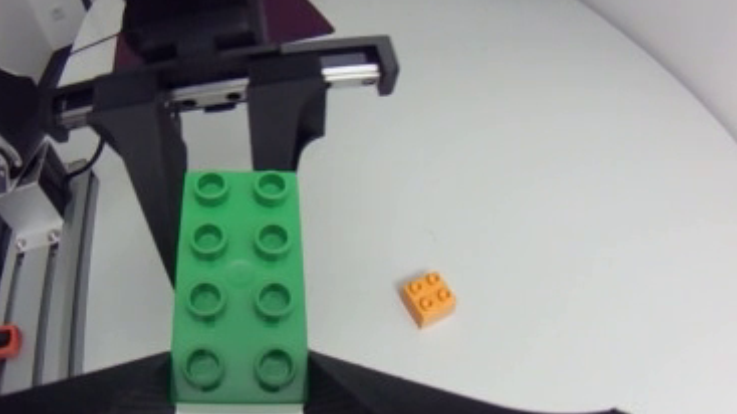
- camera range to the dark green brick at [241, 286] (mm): 107
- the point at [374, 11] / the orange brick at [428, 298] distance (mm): 539
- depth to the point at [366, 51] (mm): 192
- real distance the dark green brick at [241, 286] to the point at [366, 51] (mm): 125
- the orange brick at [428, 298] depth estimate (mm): 335
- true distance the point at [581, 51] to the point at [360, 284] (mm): 543
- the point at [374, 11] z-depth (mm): 710
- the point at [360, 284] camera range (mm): 366
